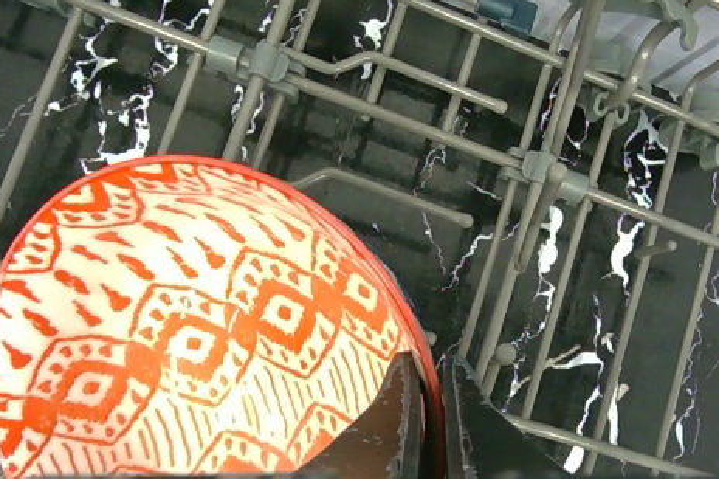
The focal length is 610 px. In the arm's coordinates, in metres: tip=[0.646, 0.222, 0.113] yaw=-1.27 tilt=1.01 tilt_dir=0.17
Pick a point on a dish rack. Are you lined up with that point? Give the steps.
Dish rack: pixel (707, 127)
Spot straight below the gripper: (390, 367)
Gap right in the image ≈ 0.120 m
Gap up in the image ≈ 0.091 m
Image right, in the arm's axes = (cos(yaw), sin(yaw)) = (cos(-1.27), sin(-1.27)) = (0.296, -0.955)
Image up, in the arm's axes = (-sin(yaw), cos(yaw)) = (0.955, 0.296)
Move = gap right × image right + gap up × image up = 0.120 × (0.296, -0.955) + 0.091 × (0.955, 0.296) = (0.122, -0.088) m
Goal = tip + move = (0.646, 0.222) + (0.122, -0.088) = (0.768, 0.134) m
Length of the move = √(0.122² + (-0.088)²) = 0.150 m
Lined up (within 0.02 m)? 0.150 ≥ 0.02, so no
